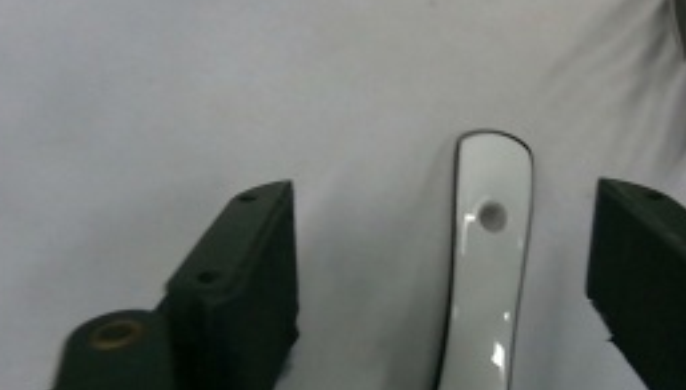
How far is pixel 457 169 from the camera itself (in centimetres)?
12.6

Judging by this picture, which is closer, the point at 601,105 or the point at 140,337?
the point at 140,337

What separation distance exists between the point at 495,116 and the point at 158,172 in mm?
74

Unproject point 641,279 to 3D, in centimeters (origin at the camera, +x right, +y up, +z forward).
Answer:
(4.4, -1.2, 8.2)

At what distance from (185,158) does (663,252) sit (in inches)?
3.65

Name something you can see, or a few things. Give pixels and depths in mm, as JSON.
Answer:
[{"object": "white spoon", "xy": [481, 303], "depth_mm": 124}]

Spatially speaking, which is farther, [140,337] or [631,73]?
[631,73]

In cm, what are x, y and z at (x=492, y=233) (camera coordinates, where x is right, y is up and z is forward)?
(3.3, -0.8, 12.4)

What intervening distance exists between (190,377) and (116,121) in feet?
0.24

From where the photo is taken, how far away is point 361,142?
0.13m

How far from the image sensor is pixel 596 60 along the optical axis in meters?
0.13

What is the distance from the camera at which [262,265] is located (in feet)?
0.26

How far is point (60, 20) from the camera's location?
0.13m

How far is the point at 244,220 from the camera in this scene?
84mm

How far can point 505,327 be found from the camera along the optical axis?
0.12 meters

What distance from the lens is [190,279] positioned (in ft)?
0.23

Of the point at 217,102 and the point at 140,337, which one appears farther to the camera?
the point at 217,102

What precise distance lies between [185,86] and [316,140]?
0.03 m
